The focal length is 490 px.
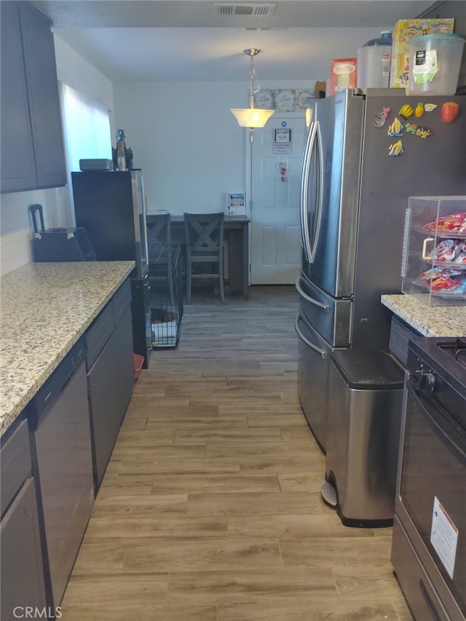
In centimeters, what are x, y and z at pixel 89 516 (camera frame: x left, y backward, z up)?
(58, -201, -84)

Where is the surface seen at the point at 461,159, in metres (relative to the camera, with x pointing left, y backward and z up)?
(-0.98, -2.12, 0.65)

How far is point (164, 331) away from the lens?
4.16m

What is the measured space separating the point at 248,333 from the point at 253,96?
2216mm

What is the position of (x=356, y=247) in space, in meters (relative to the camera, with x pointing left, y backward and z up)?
(-0.54, -2.18, 0.28)

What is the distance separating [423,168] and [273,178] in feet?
12.9

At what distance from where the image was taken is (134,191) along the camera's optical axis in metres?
3.36

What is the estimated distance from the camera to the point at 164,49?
13.3 ft

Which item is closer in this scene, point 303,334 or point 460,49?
point 460,49

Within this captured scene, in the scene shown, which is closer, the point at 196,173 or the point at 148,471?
the point at 148,471

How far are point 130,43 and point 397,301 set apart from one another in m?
3.05

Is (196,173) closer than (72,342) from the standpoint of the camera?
No

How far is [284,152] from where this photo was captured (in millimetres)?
5848

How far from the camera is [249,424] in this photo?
2.86 metres

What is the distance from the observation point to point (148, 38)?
145 inches

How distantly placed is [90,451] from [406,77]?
208 centimetres

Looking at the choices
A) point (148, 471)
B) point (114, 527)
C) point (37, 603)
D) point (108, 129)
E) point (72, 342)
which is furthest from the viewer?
point (108, 129)

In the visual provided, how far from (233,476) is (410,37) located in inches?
84.1

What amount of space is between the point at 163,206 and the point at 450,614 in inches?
209

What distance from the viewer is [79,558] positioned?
184 centimetres

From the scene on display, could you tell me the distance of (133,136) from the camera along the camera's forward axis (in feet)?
19.0

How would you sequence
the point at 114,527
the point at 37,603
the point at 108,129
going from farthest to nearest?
the point at 108,129 > the point at 114,527 > the point at 37,603

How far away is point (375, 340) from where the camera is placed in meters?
2.29
